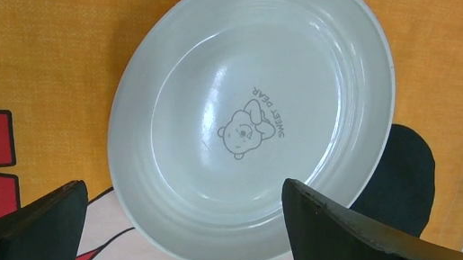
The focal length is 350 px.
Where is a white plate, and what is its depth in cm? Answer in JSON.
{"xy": [259, 85], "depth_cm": 23.1}
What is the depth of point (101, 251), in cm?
24.6
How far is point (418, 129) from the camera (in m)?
0.289
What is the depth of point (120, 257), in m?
0.253
